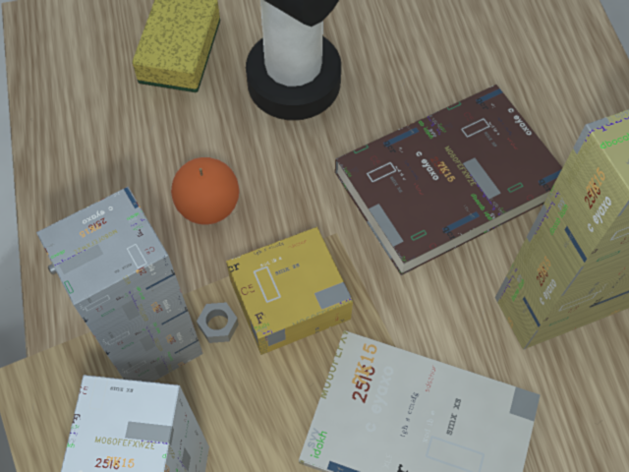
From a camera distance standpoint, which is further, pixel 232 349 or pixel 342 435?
pixel 232 349

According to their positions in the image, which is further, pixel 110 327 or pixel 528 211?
pixel 528 211

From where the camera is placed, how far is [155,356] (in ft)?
2.295

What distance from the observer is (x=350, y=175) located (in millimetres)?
810

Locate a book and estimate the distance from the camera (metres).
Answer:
(415, 415), 0.720 metres

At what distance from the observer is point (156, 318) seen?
639 millimetres

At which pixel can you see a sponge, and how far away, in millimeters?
[177, 43], 872 millimeters

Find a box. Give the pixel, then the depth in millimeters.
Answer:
[123,286], 568 millimeters

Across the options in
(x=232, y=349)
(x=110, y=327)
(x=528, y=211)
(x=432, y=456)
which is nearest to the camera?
(x=110, y=327)

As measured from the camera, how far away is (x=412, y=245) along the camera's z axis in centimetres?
77.7

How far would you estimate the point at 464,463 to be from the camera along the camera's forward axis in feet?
2.303

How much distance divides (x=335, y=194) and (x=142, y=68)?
0.243 meters

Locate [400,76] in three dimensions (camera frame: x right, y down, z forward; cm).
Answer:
(9.3, -17.2, 89.9)

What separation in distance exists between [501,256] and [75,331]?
0.410m

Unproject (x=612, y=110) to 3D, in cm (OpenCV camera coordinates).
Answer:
(31.3, -13.2, 88.0)

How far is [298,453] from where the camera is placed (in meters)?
0.717

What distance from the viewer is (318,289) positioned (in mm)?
736

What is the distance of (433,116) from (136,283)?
15.49 inches

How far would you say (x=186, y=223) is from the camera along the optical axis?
0.817 meters

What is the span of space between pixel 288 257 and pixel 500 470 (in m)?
0.257
